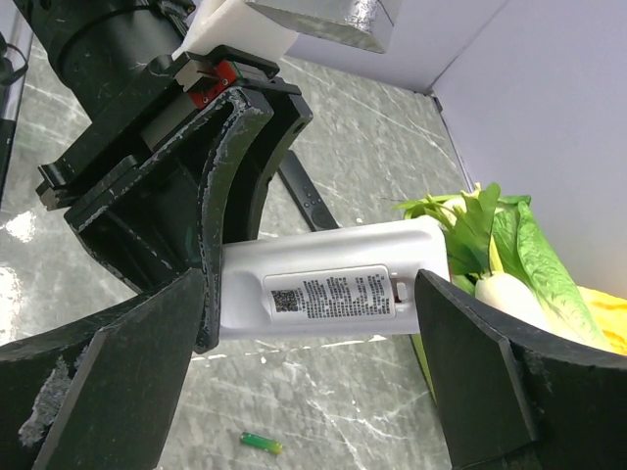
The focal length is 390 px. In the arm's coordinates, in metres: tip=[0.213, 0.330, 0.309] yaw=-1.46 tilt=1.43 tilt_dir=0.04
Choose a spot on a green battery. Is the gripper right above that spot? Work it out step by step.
Green battery: at (260, 443)
Going straight down, the gripper lands at: (285, 299)
Gap right in the image ≈ 0.080 m, after correcting for the viewing angle (in raw pixels, the point is left of the landing spot)
Gap up in the image ≈ -0.045 m
Image right, in the arm's axes = (cos(yaw), sin(yaw)) = (cos(-1.46), sin(-1.46)) = (0.111, -0.994)
Image up, in the arm's axes = (-sin(yaw), cos(yaw)) = (0.994, 0.111)
Move = gap right * image right + gap up * image up = 0.080 * (0.111, -0.994) + (-0.045) * (0.994, 0.111) = (-0.036, -0.085) m
New position = tip + move = (0.213, 0.330) + (-0.036, -0.085) = (0.177, 0.245) m
Length of the move = sqrt((-0.036)^2 + (-0.085)^2) = 0.092 m
Lined up (within 0.02 m)? 0.092 >= 0.02, so no
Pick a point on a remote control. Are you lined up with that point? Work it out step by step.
Remote control: at (333, 289)
Going straight down, the gripper lands at: (285, 299)
Gap right in the image ≈ 0.015 m
Gap up in the image ≈ 0.002 m
Image right, in the arm's axes = (cos(yaw), sin(yaw)) = (cos(-1.46), sin(-1.46)) = (0.111, -0.994)
Image up, in the arm's axes = (-sin(yaw), cos(yaw)) = (0.994, 0.111)
Move = gap right * image right + gap up * image up = 0.015 * (0.111, -0.994) + 0.002 * (0.994, 0.111) = (0.004, -0.015) m
New position = tip + move = (0.213, 0.330) + (0.004, -0.015) = (0.217, 0.315) m
Length of the move = sqrt(0.004^2 + (-0.015)^2) = 0.016 m
Lined up (within 0.02 m)? 0.016 < 0.02, so yes
